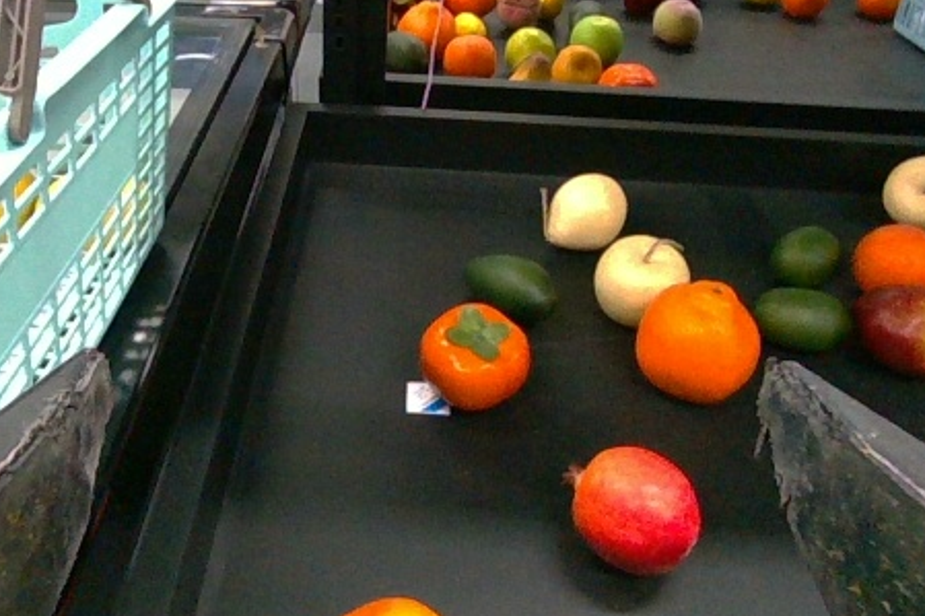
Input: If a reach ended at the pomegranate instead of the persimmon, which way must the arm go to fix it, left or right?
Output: Left
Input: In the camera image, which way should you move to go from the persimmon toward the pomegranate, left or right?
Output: Right
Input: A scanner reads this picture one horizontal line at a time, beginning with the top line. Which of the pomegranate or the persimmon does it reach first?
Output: The persimmon
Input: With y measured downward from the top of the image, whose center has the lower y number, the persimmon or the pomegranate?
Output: The persimmon
